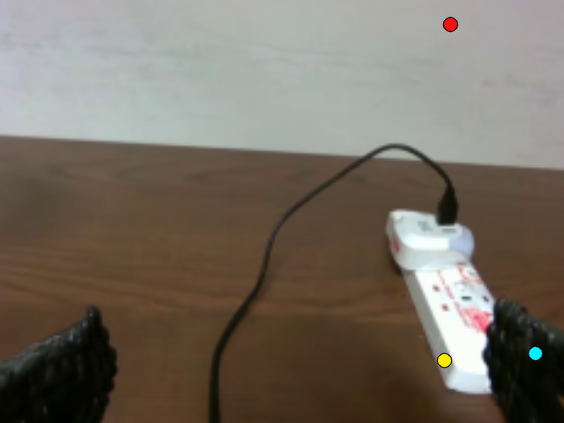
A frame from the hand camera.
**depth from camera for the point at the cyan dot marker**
About 7.4 centimetres.

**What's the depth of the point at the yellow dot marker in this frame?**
About 26.8 centimetres.

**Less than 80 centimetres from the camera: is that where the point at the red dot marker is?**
Yes.

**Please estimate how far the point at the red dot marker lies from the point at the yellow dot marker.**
About 45.4 centimetres.

